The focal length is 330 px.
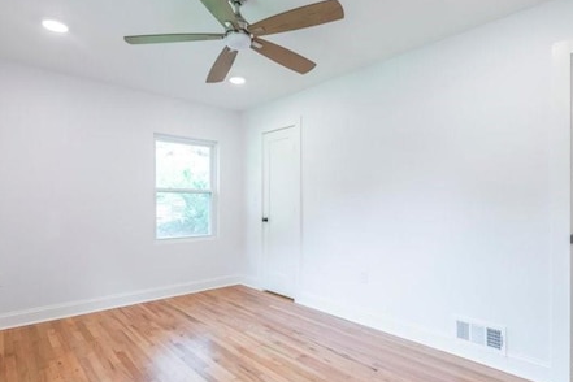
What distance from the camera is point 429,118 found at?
2.83 meters

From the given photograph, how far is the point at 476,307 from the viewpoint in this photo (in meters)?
2.51

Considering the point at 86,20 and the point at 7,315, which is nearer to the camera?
the point at 86,20

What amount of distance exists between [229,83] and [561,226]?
3.20m

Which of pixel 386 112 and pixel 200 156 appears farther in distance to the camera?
pixel 200 156

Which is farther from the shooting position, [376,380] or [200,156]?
[200,156]

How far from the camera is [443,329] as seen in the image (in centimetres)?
267

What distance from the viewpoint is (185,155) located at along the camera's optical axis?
4476 millimetres

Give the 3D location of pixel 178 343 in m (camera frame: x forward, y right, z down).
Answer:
(2.74, -0.91, 1.28)

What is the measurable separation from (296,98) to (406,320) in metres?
2.68

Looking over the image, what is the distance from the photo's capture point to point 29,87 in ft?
10.6

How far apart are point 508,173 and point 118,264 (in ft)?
12.6

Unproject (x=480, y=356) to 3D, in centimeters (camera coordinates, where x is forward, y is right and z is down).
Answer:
(245, 141, 121)

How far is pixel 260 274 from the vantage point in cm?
456

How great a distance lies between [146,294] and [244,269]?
4.67 feet

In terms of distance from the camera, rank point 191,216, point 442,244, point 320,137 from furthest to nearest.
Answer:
point 191,216, point 320,137, point 442,244

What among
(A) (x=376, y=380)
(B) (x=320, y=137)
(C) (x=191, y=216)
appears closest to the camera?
(A) (x=376, y=380)

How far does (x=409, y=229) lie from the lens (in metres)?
2.92

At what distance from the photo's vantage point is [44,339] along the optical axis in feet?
9.13

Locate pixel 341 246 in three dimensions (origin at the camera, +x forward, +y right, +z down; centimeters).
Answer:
(349, 56, 58)

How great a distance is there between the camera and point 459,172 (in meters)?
2.64

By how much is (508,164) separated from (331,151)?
1.64 metres

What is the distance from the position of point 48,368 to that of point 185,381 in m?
1.03
